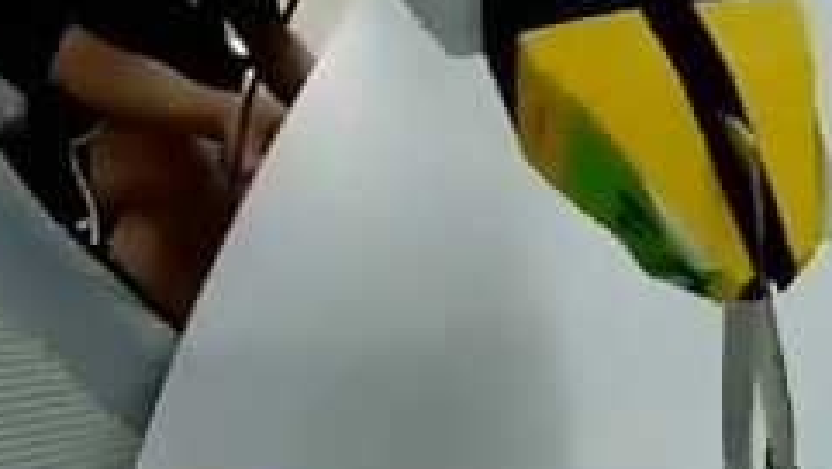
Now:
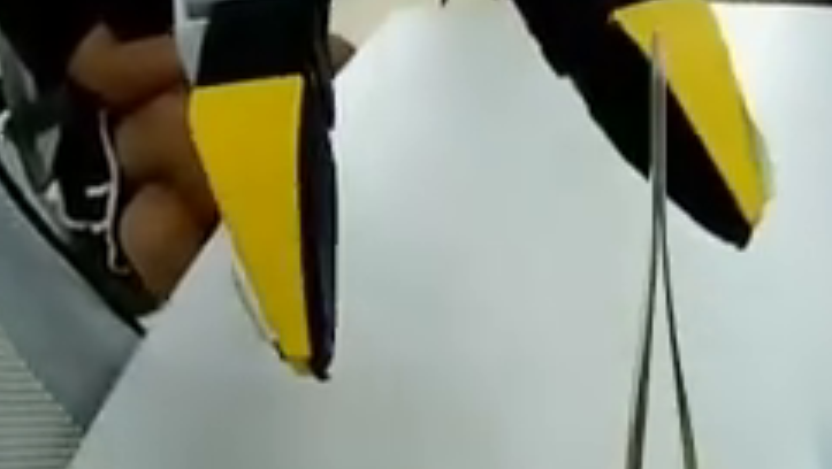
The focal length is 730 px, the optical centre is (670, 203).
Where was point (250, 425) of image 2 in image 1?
[320, 387]
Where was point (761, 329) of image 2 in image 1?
hidden
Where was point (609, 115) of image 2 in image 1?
moved
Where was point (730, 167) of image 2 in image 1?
moved
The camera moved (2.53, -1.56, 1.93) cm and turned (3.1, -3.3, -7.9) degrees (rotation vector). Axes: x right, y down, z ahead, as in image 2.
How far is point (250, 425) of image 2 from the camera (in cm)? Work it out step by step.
Match in image 1: (320, 387)
Lens distortion: too large to triangulate
Depth by eye ≈ 20.6 cm
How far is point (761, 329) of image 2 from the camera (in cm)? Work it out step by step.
Match in image 1: hidden, so can't triangulate
Depth by eye ≈ 26.6 cm
